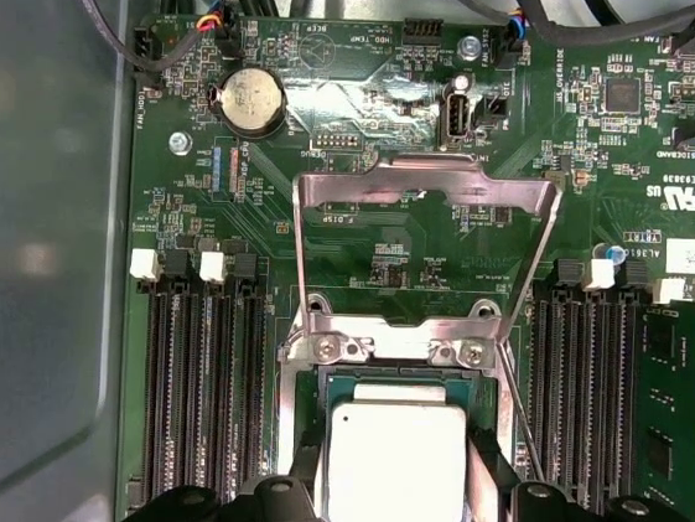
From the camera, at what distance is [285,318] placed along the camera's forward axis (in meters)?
0.160

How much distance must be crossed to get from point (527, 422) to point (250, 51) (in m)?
0.152

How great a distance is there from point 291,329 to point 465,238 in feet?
0.209

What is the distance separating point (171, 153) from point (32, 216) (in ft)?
0.177

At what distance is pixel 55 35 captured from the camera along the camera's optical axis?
123 mm

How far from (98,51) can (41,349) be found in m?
0.087

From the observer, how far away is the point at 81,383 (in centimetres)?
14.1

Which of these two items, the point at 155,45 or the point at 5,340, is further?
the point at 155,45

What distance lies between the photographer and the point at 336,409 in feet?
0.497

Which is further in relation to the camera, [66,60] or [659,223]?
[659,223]

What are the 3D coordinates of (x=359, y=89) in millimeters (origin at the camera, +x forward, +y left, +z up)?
(162, -4, 57)

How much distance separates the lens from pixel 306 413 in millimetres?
160

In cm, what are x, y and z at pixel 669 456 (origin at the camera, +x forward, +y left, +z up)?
(13.7, -9.1, -5.5)

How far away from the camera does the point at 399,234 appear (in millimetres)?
161

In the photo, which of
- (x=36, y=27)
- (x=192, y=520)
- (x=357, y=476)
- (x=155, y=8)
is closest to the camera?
(x=192, y=520)

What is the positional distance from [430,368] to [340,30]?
0.377 ft

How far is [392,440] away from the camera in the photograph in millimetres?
150

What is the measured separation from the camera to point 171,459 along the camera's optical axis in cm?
15.7

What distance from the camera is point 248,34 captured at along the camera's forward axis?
0.163m

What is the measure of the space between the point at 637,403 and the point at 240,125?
0.153 meters

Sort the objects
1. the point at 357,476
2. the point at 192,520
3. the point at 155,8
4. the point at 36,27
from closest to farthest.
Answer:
the point at 192,520, the point at 36,27, the point at 357,476, the point at 155,8

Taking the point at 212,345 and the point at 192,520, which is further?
the point at 212,345

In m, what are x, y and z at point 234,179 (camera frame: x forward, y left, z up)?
(0.162, 0.037, 0.027)
